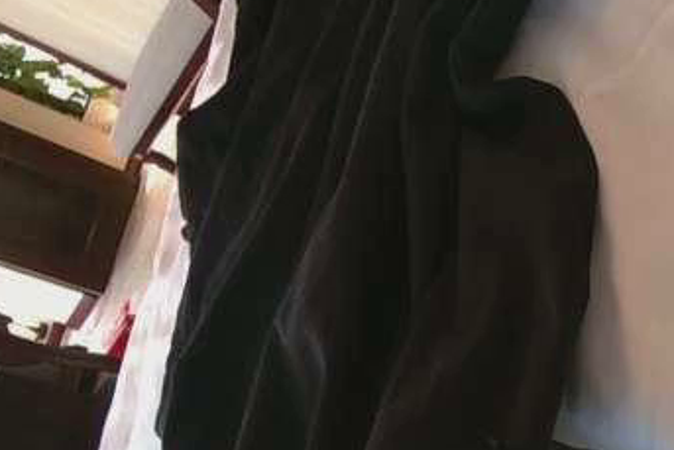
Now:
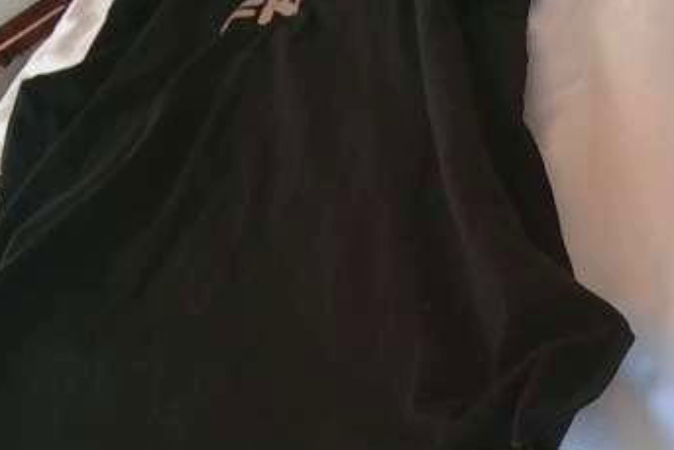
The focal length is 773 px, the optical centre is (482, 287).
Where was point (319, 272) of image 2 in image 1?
[510, 269]
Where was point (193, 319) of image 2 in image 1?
[387, 354]
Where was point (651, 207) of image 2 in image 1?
out of view
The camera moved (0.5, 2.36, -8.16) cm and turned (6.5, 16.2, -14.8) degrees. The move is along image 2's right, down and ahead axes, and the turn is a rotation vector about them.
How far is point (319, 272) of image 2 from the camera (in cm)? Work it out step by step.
Same point in image 1: (510, 269)
Lens distortion: small
Without the rotation = (510, 269) rotated by (-6.5, -16.2, 14.8) degrees = (282, 336)
Parallax in y = 336 − 272 = 64 px
Pixels from centre = 336 − 287 = 49 px
Depth = (focal length × move down − pixels from centre × move ahead) ÷ parallax = (773 × 2.36 − 49 × (-8.16)) ÷ 64 = (1824.28 − (-399.84)) ÷ 64 = 2224.12 ÷ 64 = 34.8 cm
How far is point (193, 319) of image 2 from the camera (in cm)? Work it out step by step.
Same point in image 1: (387, 354)
Lens distortion: small
Without the rotation = (387, 354) rotated by (-6.5, -16.2, 14.8) degrees = (121, 393)
Parallax in y = 393 − 319 = 74 px
Pixels from centre = 393 − 287 = 106 px
Depth = (focal length × move down − pixels from centre × move ahead) ÷ parallax = (773 × 2.36 − 106 × (-8.16)) ÷ 74 = (1824.28 − (-864.96)) ÷ 74 = 2689.24 ÷ 74 = 36.3 cm
